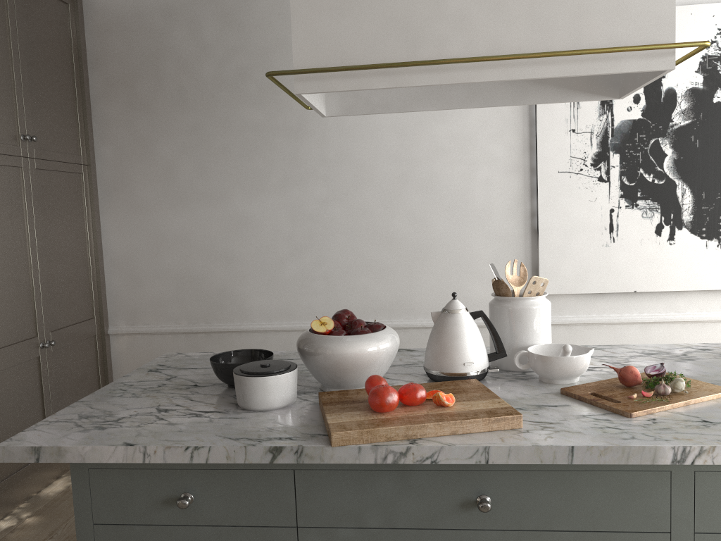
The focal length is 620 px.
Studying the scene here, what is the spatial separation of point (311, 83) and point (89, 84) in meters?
2.19

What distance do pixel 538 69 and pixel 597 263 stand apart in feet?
5.73

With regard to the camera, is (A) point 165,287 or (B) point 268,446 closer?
(B) point 268,446

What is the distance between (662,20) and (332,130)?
189 cm

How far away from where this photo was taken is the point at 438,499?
1327 millimetres

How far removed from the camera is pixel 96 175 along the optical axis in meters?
3.29

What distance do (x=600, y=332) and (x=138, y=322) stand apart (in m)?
2.39

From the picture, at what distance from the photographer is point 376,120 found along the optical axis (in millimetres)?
3099

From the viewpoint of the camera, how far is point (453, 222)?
3105mm

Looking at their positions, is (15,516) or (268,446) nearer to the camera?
(268,446)

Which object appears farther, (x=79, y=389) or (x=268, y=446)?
(x=79, y=389)

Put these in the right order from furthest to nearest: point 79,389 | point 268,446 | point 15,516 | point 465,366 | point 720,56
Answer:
1. point 79,389
2. point 720,56
3. point 15,516
4. point 465,366
5. point 268,446

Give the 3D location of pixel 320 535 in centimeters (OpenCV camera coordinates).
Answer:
(-9, 58, 136)

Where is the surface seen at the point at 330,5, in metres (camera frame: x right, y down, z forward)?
(-0.07, -0.64, 1.52)

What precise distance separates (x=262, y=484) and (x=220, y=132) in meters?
2.23

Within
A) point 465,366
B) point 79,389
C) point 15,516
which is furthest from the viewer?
point 79,389

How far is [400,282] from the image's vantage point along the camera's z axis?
3165 mm

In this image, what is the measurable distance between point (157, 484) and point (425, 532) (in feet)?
1.97

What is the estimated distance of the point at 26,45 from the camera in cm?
279

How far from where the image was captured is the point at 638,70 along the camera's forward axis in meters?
1.46

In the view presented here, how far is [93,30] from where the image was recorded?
3.21m

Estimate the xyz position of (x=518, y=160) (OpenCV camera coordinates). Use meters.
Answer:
(0.77, -0.54, 3.04)

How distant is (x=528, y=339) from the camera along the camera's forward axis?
67.7 inches
